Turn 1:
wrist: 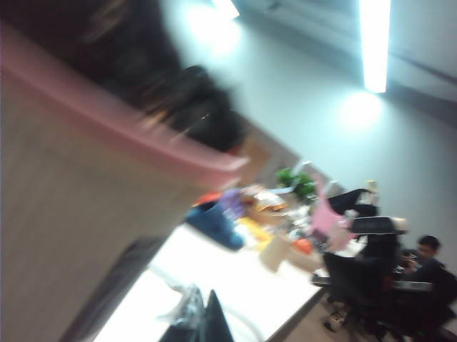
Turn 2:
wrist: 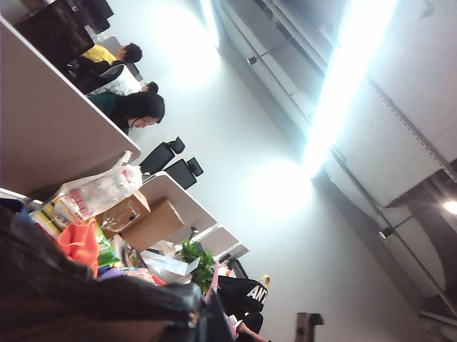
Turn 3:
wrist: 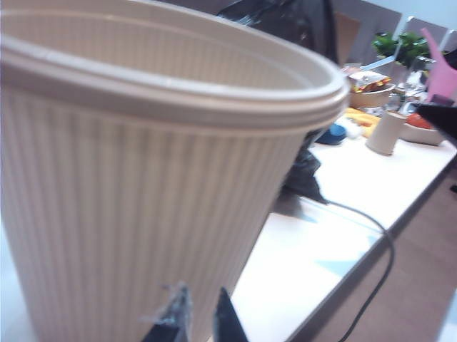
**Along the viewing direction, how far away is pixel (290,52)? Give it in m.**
0.26 meters.

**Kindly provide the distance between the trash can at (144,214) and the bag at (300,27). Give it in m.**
0.47 meters.

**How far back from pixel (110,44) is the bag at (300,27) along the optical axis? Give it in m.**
0.25 meters.

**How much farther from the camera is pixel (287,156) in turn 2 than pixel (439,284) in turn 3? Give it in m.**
3.73 meters.

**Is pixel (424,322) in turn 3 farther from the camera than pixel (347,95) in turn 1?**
No.

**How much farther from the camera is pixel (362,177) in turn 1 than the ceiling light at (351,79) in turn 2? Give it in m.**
1.71 meters.

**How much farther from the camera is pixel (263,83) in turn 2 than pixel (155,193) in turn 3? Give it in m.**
5.56 meters.

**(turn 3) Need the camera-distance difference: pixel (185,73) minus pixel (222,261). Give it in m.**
0.10 meters.

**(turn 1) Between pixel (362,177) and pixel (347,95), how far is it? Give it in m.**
1.28 meters.

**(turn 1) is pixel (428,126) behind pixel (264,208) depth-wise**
Yes.

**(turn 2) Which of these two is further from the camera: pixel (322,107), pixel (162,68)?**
Pixel (162,68).

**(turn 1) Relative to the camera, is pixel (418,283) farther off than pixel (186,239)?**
No.

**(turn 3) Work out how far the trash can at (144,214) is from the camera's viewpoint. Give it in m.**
0.16 meters.

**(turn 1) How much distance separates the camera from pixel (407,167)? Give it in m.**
4.55 meters.

